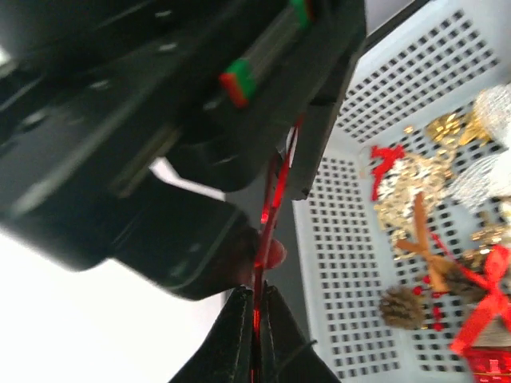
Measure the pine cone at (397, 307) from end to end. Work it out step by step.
True span ≈ 4.2 cm
Edges: (379, 307), (421, 307)
Span in pixels = 421 - 379 = 42 px
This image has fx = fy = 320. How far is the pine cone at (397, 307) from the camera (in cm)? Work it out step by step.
Depth = focal length * true span / span in pixels = 320 * 4.2 / 42 = 32.0 cm
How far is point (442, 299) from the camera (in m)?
0.310
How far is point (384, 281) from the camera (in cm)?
35.8
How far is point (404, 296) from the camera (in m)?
0.315
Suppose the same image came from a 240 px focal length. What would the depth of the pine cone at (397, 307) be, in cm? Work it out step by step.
Depth = focal length * true span / span in pixels = 240 * 4.2 / 42 = 24.0 cm
